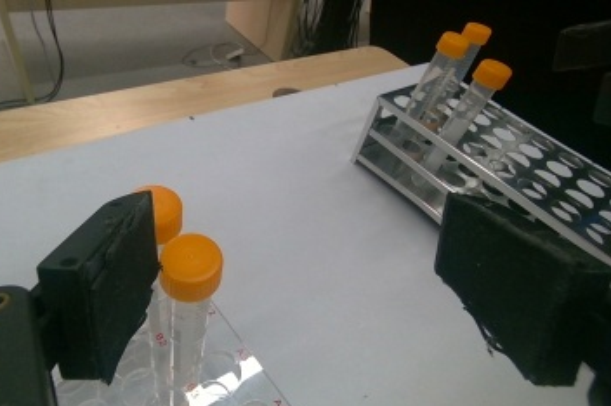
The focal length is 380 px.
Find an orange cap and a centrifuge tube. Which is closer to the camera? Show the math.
Orange cap: pixel (190, 254), depth ≈ 12.3 cm
Centrifuge tube: pixel (492, 73), depth ≈ 24.7 cm
Compare the depths: 12.3 < 24.7
Answer: orange cap
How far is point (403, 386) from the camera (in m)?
0.228
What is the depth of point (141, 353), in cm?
15.1
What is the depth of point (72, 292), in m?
0.063
